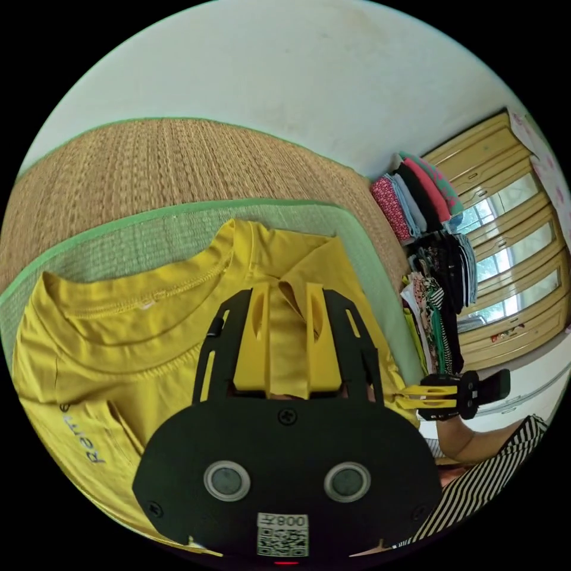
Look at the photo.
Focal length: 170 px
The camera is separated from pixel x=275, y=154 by 31.3cm.
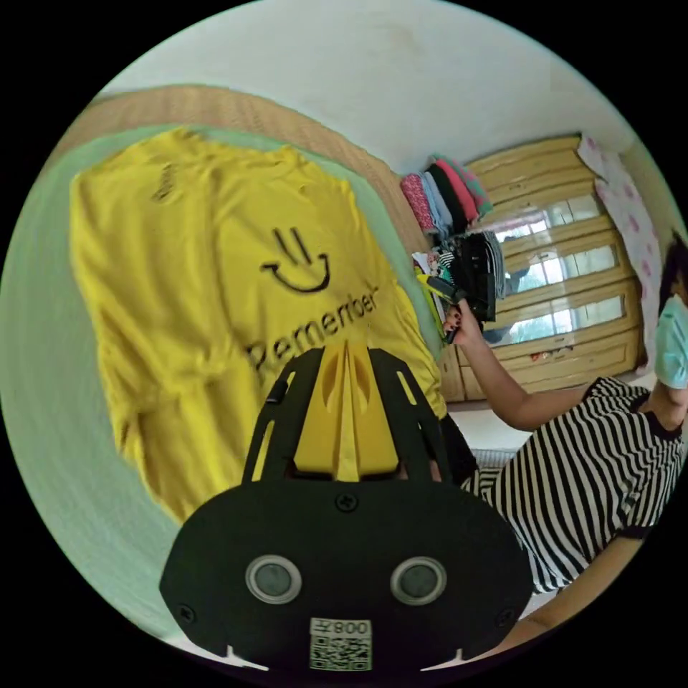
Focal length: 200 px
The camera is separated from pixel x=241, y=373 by 17.6cm.
